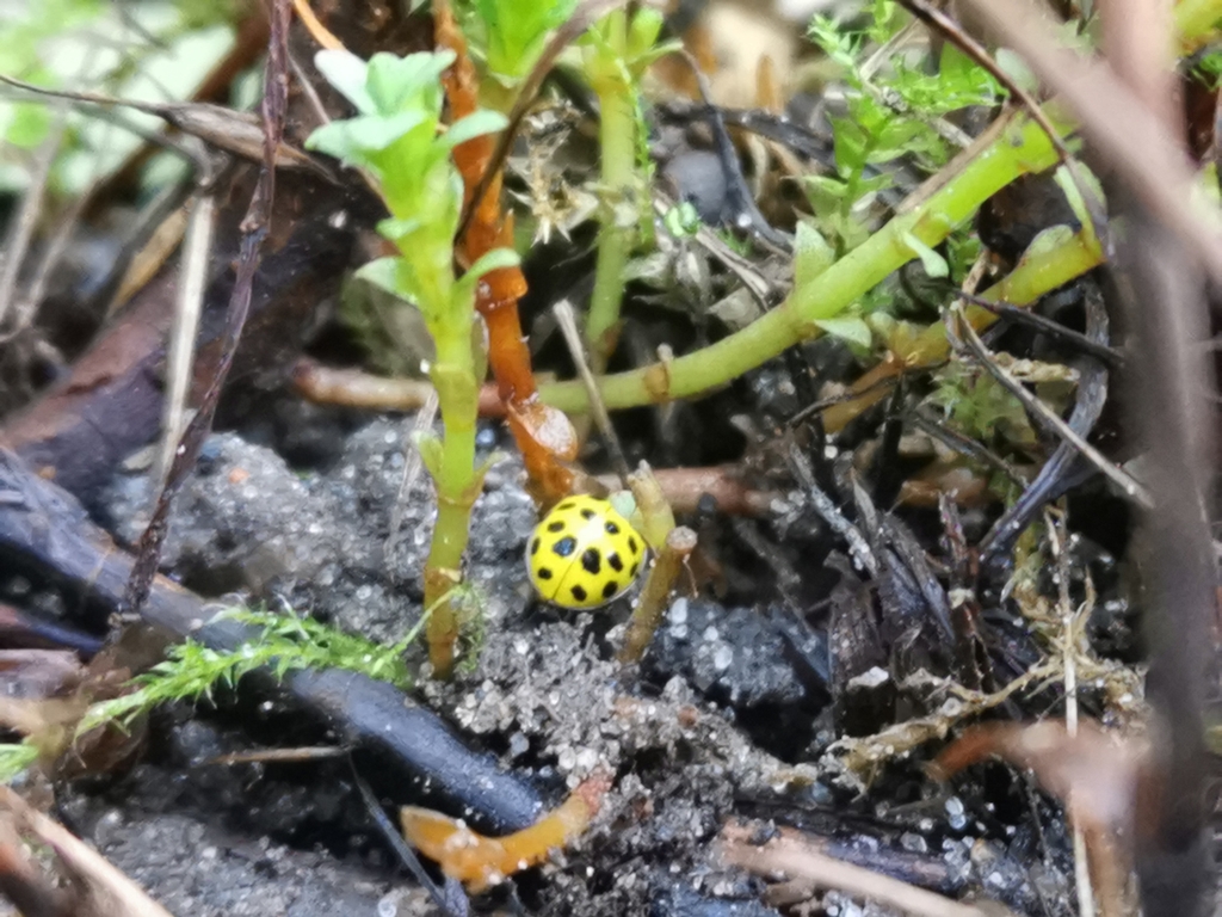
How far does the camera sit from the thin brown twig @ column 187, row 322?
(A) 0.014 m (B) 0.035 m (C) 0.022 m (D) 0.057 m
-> D
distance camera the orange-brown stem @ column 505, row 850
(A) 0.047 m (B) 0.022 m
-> A
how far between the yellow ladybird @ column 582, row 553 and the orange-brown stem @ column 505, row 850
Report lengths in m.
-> 0.011 m
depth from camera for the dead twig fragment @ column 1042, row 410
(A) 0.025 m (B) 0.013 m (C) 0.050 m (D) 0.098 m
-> C
